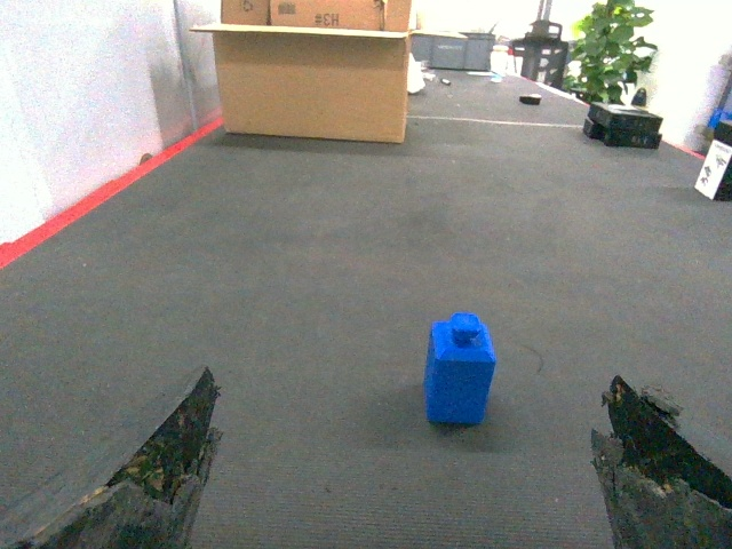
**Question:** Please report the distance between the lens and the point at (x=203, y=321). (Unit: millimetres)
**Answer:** 484 millimetres.

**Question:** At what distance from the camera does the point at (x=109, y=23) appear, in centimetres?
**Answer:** 83.6 centimetres.

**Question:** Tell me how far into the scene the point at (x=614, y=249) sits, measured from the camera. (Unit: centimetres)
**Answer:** 67.7 centimetres.

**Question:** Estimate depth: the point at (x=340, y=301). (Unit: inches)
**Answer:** 20.7 inches.

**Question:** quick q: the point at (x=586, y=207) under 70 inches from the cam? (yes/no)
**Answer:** Yes.

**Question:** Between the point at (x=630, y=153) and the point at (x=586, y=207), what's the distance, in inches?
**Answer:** 19.1 inches.

